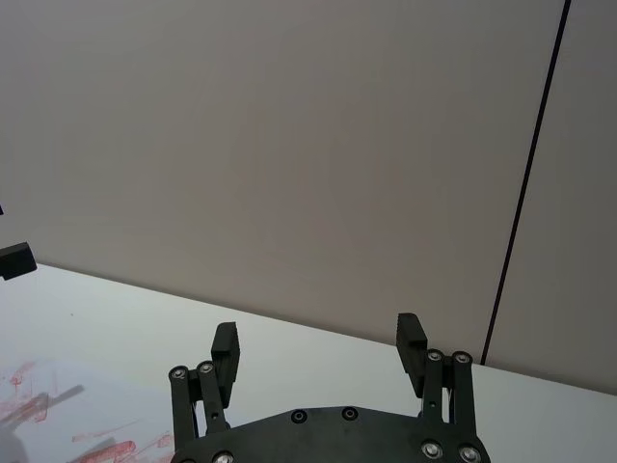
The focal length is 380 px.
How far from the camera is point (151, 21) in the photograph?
402mm

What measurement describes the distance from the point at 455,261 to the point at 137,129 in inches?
15.80

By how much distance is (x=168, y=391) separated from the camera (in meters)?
0.39

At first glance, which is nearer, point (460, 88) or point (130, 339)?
point (460, 88)

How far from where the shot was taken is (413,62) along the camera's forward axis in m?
0.34

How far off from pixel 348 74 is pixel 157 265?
0.37m

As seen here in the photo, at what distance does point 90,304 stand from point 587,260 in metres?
0.59

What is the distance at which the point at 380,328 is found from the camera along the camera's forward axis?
0.46 m

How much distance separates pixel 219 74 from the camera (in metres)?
0.40

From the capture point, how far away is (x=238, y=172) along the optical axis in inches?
17.31

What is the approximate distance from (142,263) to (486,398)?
47.1 cm

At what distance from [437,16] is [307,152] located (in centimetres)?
17.0

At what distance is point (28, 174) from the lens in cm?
55.6

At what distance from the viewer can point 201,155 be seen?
0.45 metres

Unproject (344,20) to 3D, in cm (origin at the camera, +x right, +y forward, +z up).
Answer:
(3.5, 34.2, 19.1)

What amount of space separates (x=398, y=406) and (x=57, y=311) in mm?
449

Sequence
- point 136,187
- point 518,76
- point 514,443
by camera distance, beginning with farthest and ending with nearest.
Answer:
point 136,187 → point 514,443 → point 518,76

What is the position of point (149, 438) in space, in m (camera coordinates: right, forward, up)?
(-0.140, 0.337, -0.185)

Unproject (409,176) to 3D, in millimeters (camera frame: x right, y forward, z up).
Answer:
(102, 378, 56)

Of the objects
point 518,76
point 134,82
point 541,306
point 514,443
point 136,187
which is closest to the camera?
point 518,76

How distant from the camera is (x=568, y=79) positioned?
0.30m

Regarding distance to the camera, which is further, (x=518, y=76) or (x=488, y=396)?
(x=488, y=396)

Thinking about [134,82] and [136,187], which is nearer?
[134,82]
